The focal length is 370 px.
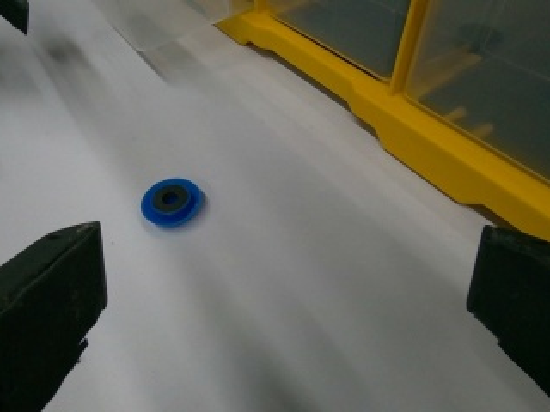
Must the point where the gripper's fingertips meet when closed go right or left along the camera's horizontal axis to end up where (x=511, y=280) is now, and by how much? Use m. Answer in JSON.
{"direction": "right", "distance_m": 0.049}

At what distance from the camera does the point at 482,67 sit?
0.16 m

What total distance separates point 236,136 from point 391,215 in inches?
3.81

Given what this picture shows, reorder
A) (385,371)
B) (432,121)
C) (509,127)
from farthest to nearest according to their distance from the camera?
1. (432,121)
2. (509,127)
3. (385,371)

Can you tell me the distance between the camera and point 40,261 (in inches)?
2.56

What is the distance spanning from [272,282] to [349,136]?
0.10 meters

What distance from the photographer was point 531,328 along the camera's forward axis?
0.255ft

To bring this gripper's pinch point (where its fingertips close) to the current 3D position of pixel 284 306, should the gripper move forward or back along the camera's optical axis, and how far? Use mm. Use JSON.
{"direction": "forward", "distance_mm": 40}

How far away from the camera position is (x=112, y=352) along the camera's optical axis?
0.466 ft

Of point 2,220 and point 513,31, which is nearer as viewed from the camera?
point 513,31

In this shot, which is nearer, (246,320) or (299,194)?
(246,320)

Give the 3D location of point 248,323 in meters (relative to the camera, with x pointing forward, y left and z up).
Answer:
(0.149, 0.011, -0.047)

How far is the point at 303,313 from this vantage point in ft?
0.50

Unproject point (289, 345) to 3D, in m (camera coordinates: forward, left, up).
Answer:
(0.144, -0.005, -0.054)

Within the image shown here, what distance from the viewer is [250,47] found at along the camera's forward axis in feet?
0.92

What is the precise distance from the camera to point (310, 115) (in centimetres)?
22.7

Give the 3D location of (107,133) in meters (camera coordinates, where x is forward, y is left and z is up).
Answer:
(0.223, 0.103, 0.045)

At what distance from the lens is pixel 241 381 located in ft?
0.45

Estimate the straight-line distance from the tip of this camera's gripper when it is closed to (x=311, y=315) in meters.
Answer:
0.06

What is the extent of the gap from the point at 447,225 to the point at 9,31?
379mm

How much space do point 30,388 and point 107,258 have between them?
0.12 metres

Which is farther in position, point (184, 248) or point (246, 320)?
point (184, 248)

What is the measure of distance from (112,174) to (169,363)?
0.11 meters

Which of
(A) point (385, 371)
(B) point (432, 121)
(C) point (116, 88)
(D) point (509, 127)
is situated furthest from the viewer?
(C) point (116, 88)

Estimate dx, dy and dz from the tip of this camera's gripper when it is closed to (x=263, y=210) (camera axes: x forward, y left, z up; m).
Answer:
(0.071, 0.006, 0.004)

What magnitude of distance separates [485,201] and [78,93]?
10.05 inches

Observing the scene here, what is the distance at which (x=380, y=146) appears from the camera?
0.689 ft
